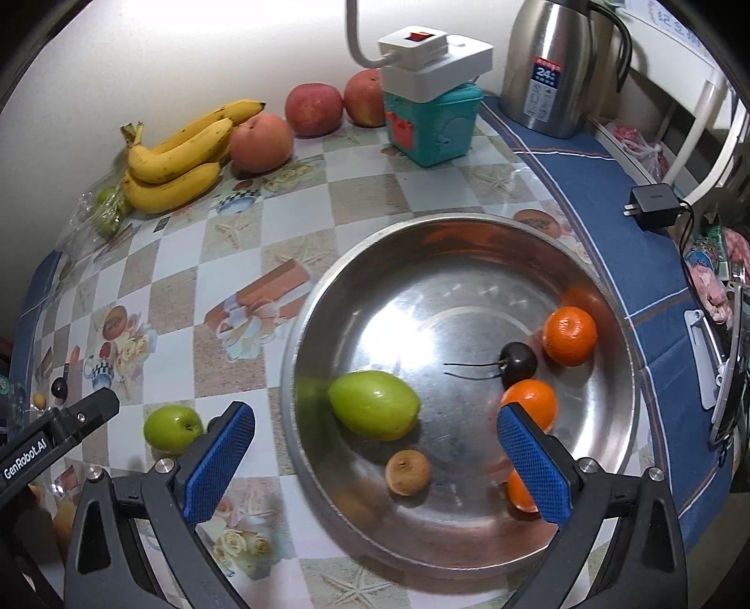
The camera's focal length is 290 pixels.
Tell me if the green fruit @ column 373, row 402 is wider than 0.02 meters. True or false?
True
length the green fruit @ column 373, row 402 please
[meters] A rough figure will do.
0.05 meters
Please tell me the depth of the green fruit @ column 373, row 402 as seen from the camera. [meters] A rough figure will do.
0.14 meters
